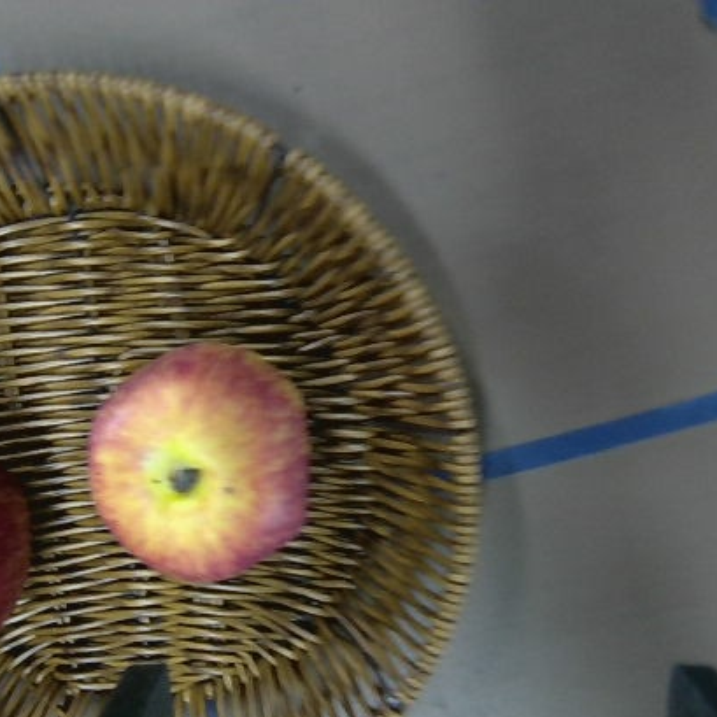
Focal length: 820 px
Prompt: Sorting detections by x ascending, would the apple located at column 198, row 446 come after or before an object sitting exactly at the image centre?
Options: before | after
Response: before

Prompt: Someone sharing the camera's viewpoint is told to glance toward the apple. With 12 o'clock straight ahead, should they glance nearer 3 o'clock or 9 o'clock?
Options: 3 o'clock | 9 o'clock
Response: 9 o'clock

